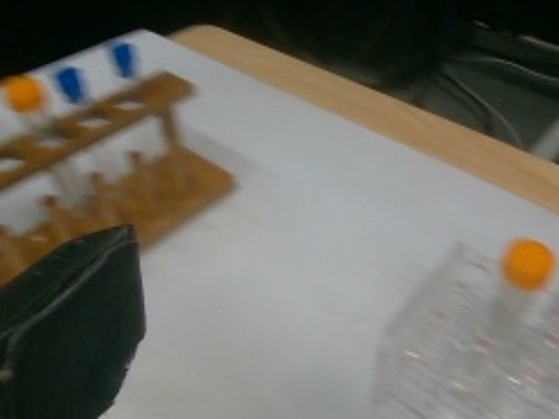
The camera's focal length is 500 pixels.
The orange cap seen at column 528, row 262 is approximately 0.7 inches in width.
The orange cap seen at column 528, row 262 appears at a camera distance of 8.1 inches.
